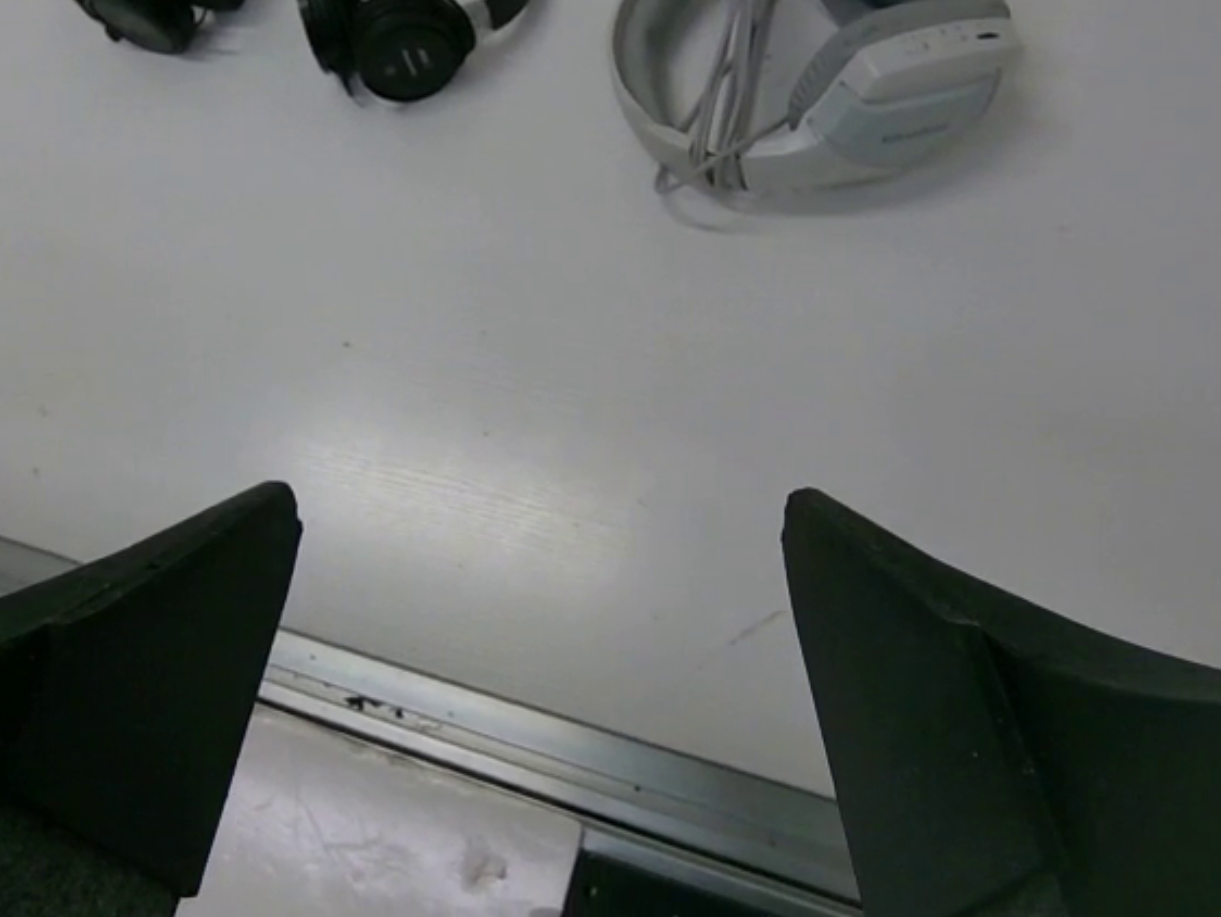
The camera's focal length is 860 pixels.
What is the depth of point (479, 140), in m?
0.559
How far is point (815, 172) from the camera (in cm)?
46.0
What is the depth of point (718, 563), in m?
0.450
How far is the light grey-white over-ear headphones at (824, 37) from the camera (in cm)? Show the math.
True span ≈ 21.3 cm
Edge pixels: (613, 72), (1007, 8)
Apparent span = √((1007 - 613)² + (72 - 8)²) = 399 px
Distance = focal length · true span / apparent span = 860 · 21.3 / 399 = 45.9 cm
